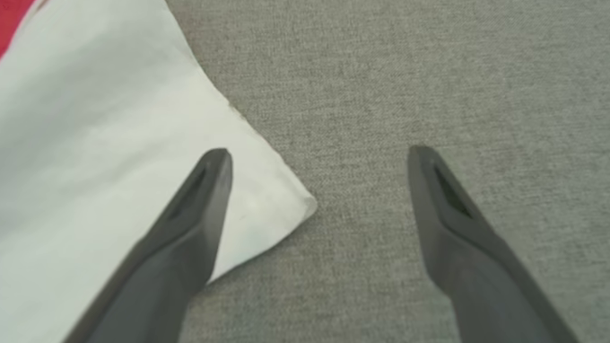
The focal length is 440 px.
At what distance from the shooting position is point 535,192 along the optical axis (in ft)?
0.431

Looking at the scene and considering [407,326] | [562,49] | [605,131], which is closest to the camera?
[407,326]

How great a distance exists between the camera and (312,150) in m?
0.142

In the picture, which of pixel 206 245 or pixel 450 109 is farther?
pixel 450 109

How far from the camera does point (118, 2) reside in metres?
0.137

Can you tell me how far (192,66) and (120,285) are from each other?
98 mm

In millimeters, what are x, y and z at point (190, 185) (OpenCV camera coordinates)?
(-24, 3, 93)

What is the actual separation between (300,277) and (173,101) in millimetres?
72

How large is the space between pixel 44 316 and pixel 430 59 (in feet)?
0.482

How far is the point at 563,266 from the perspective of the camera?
120mm

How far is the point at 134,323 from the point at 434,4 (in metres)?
0.168

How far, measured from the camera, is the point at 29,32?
0.424 feet

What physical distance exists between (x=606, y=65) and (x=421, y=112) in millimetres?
75

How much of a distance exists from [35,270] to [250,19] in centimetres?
12.0

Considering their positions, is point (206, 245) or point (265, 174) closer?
point (206, 245)

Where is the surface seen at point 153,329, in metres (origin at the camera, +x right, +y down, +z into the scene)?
(-0.023, 0.024, 0.071)

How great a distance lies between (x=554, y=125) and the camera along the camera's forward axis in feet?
0.474

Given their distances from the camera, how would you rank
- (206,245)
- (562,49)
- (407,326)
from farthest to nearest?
(562,49) > (407,326) > (206,245)

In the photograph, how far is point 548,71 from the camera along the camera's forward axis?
0.158m

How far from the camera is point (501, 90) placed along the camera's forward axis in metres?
0.154

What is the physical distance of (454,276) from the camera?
84 millimetres

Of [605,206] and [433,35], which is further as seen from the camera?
[433,35]

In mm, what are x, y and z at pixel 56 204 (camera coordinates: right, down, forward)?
(-73, 10, 130)
